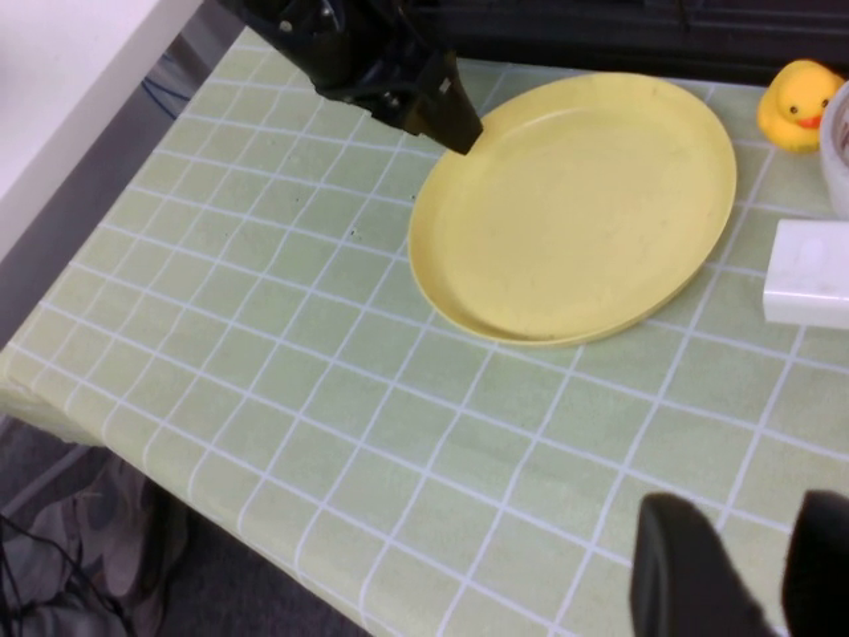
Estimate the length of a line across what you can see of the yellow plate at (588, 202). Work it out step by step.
True size ≈ 18.2 cm
Edge pixels: (452, 321), (697, 99)
Apparent size = √((697 - 452)² + (321 - 99)²) = 331 px
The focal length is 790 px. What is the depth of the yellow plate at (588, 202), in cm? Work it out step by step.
Distance = focal length × true size / apparent size = 790 × 18.2 / 331 = 43.4 cm
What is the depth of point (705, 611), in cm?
8.3
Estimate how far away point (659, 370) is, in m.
0.388
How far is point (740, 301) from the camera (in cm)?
38.2
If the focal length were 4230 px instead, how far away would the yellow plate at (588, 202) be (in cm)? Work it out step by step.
Distance = focal length × true size / apparent size = 4230 × 18.2 / 331 = 232.6 cm
